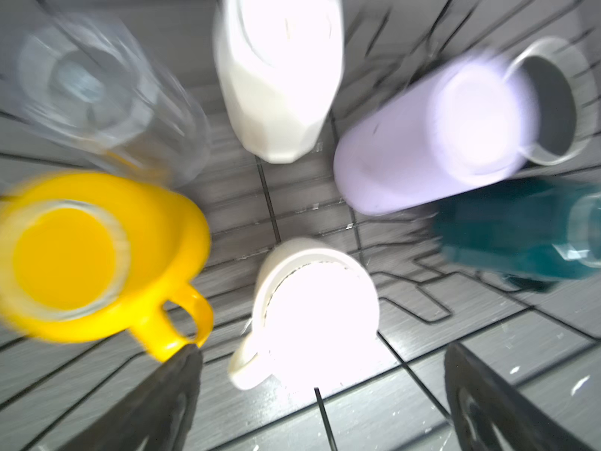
> what is distance of the point at (331, 330) to the camera
The depth is 15.4 cm.
> what is distance of the point at (115, 141) to the camera
The depth is 13.0 cm.
> what is distance of the point at (45, 222) to the camera
The depth is 11.7 cm.
> what is distance of the point at (470, 91) to the camera
The depth is 11.4 cm.
> what is distance of the point at (515, 146) to the camera
The depth is 12.1 cm.
